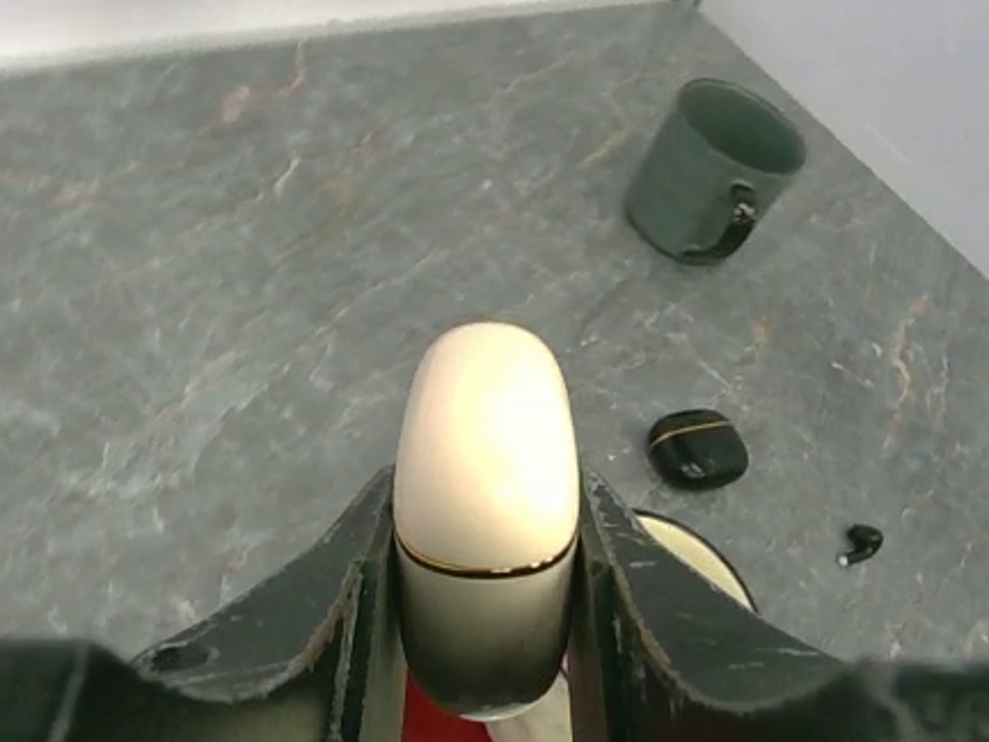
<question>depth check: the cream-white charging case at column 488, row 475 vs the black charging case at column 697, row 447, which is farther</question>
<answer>the black charging case</answer>
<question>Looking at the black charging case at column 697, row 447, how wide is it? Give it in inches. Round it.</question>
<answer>around 2 inches</answer>
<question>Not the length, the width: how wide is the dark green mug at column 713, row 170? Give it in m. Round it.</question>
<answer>around 0.08 meters</answer>
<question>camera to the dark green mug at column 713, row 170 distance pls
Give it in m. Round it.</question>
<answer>around 0.54 meters</answer>
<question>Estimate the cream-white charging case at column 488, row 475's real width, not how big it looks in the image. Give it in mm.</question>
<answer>around 22 millimeters</answer>
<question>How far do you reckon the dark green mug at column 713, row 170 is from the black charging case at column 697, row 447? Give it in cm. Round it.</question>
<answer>around 17 centimeters</answer>
